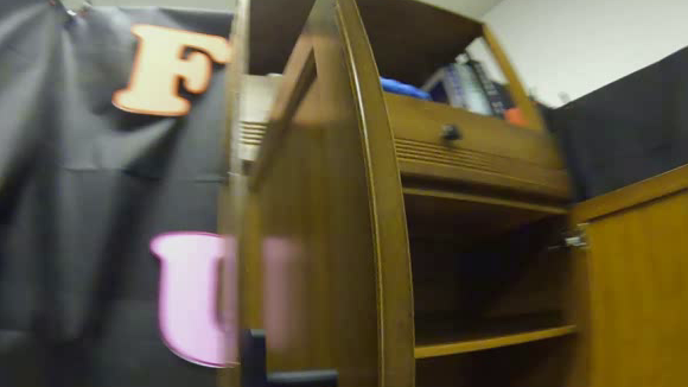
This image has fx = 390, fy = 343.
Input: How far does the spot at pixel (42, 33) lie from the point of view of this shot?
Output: The depth is 60.2 centimetres.
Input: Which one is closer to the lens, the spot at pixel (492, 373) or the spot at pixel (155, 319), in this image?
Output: I'd say the spot at pixel (155, 319).
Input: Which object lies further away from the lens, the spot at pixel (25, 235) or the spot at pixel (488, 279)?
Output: That's the spot at pixel (488, 279).
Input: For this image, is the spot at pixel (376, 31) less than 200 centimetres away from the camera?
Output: yep
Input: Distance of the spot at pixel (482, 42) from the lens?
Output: The spot at pixel (482, 42) sits about 88.7 centimetres away.
